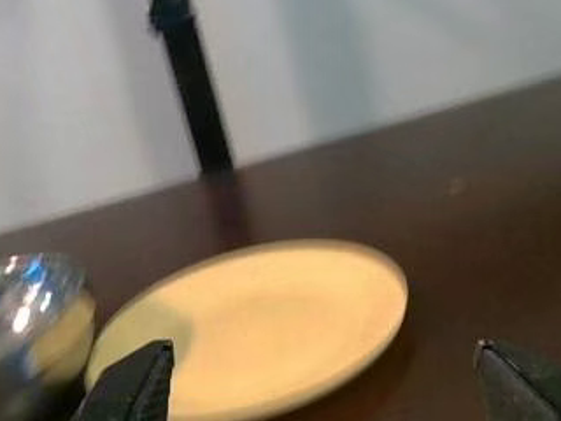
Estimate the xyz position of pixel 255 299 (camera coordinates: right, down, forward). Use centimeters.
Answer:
(-1.8, 6.2, 48.6)

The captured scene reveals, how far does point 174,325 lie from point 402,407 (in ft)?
0.622

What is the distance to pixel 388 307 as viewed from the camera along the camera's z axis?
40.9cm

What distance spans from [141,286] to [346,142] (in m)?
0.336

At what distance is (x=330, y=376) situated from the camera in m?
0.358

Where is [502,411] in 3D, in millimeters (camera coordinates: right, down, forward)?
(32, 29, 100)

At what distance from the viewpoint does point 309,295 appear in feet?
1.535

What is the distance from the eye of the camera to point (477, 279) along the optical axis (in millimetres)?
431

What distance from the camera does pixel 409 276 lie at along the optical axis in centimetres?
45.9

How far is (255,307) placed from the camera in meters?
0.473

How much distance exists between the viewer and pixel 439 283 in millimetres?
441

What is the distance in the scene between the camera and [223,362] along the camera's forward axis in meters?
0.415

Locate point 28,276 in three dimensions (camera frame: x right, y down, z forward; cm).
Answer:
(-16.6, 4.4, 45.8)

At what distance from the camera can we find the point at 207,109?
93.1 cm

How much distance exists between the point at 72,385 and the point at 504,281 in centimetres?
26.3
